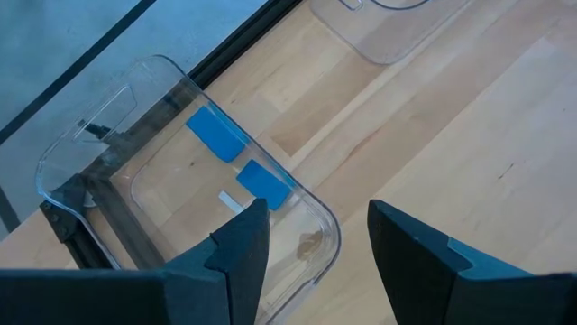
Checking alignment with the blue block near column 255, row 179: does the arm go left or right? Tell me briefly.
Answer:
My answer: left.
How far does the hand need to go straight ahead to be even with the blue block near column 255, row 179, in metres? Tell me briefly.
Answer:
Estimated 0.209 meters.
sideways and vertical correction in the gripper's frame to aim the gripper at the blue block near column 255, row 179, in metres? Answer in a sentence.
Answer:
Go 0.051 meters to the left and 0.073 meters down.
